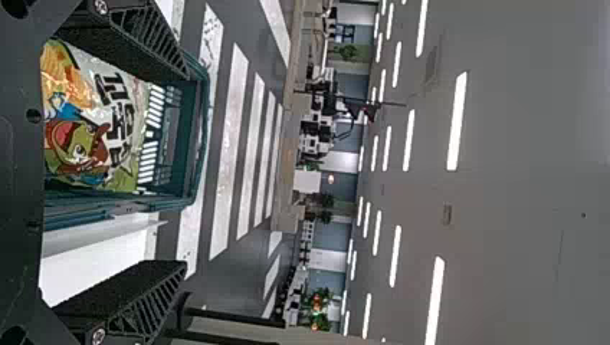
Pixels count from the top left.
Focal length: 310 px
Prompt: the depth at pixel column 52, row 242?
Response: Roughly 0.40 m

Prompt: Of pixel column 318, row 306 and pixel column 266, row 213, which lies nearer to the camera?
Response: Pixel column 266, row 213

Prompt: Checking: how far is pixel column 520, row 121 from my camera right now?
Response: Roughly 2.72 m

Prompt: Which is the more faraway one, pixel column 274, row 289 or pixel column 324, row 13?
Response: Pixel column 274, row 289

Prompt: Checking: how far is pixel column 358, row 30 from my camera right now?
Response: Roughly 14.55 m

Prompt: How far off is pixel column 318, row 306 from pixel column 324, row 13?
Response: Roughly 8.54 m

Prompt: I want to know how far pixel column 274, row 289 is from pixel column 52, row 242.
Response: Roughly 8.37 m

